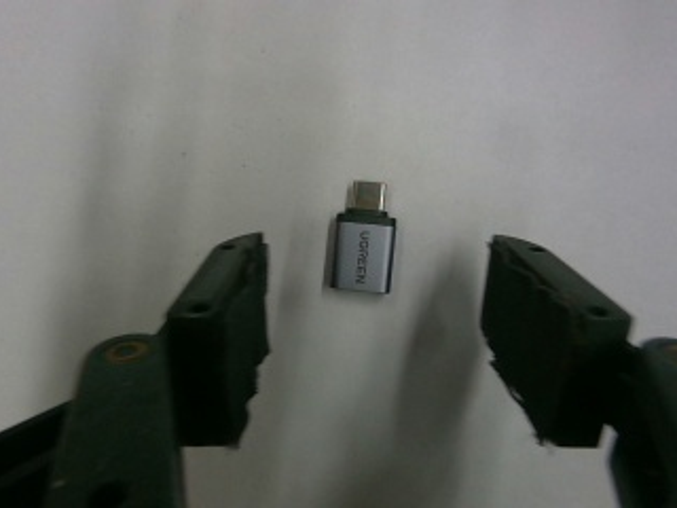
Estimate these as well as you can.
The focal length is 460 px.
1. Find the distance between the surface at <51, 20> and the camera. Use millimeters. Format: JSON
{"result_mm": 121}
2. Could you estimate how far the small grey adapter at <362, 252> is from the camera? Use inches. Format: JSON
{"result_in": 4.4}
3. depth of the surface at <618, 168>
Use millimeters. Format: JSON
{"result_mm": 115}
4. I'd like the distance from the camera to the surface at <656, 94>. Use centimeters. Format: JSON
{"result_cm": 11.5}
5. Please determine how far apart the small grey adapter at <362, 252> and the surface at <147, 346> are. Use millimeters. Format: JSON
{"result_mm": 57}
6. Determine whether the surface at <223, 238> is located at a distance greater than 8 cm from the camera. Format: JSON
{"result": true}
